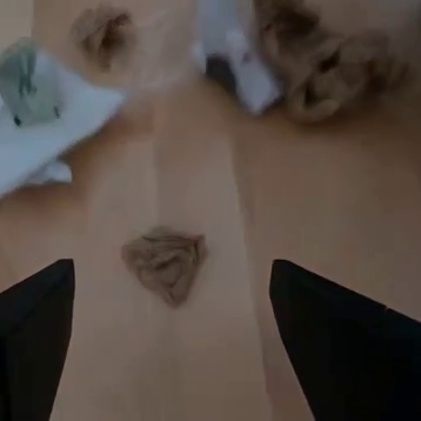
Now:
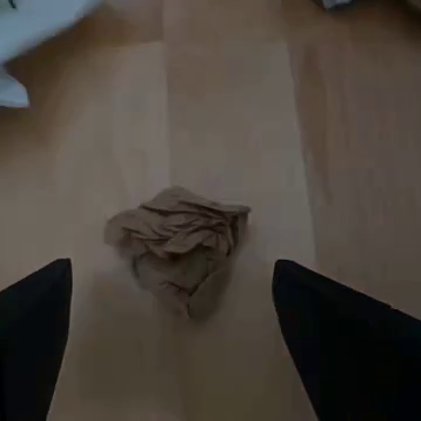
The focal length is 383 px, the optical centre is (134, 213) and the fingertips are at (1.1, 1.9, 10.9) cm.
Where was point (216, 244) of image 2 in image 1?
[185, 257]
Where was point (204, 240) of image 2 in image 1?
[177, 254]
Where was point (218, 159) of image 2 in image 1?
[187, 207]
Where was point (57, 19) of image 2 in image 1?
[89, 124]
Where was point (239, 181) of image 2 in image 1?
[199, 220]
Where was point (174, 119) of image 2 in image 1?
[161, 184]
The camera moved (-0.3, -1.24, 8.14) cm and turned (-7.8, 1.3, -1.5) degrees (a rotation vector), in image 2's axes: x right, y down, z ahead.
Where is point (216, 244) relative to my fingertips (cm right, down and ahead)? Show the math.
In image 1: (185, 257)
Lens distortion: small
Without the rotation = (185, 257) rotated by (7.8, -1.3, 1.5) degrees = (175, 206)
Parallax in x = 175 − 216 = -41 px
Pixels from centre = 175 − 134 = 41 px
Depth = (focal length × move right − pixels from centre × move ahead) ÷ parallax = (383 × (-0.3) − 41 × 8.14) ÷ (-41) = (-114.9 − 333.74) ÷ (-41) = -448.64 ÷ (-41) = 10.9 cm
Right of the camera = (x − centre x) × depth ÷ focal length = (216 − 134) × 10.9 ÷ 383 = 2.3 cm
Down from the camera = (y − centre y) × depth ÷ focal length = (244 − 213) × 10.9 ÷ 383 = 0.9 cm
Offset = (right, down, depth) − fingertips = (2.3, 0.9, 10.9) − (1.1, 1.9, 10.9) = (1.2, -1.0, 0.0) cm
Between the fingers? yes
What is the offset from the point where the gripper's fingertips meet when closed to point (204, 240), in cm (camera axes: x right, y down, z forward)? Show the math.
In image 1: (177, 254)
Lens distortion: small
Without the rotation = (177, 254) rotated by (7.8, -1.3, 1.5) degrees = (168, 203)
Parallax in y = 203 − 240 = -37 px
Pixels from centre = 203 − 213 = -10 px
Depth = (focal length × move down − pixels from centre × move ahead) ÷ parallax = (383 × (-1.24) − (-10) × 8.14) ÷ (-37) = (-474.92 − (-81.4)) ÷ (-37) = -393.52 ÷ (-37) = 10.6 cm
Right of the camera = (x − centre x) × depth ÷ focal length = (204 − 134) × 10.6 ÷ 383 = 1.9 cm
Down from the camera = (y − centre y) × depth ÷ focal length = (240 − 213) × 10.6 ÷ 383 = 0.7 cm
Offset = (right, down, depth) − fingertips = (1.9, 0.7, 10.6) − (1.1, 1.9, 10.9) = (0.8, -1.2, -0.3) cm
Between the fingers? maybe
